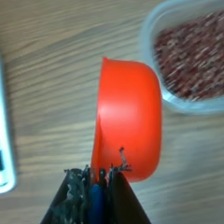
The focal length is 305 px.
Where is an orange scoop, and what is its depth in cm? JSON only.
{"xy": [127, 119], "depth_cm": 12.2}
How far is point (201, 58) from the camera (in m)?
0.313
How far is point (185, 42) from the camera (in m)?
0.328
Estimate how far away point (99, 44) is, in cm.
38.7
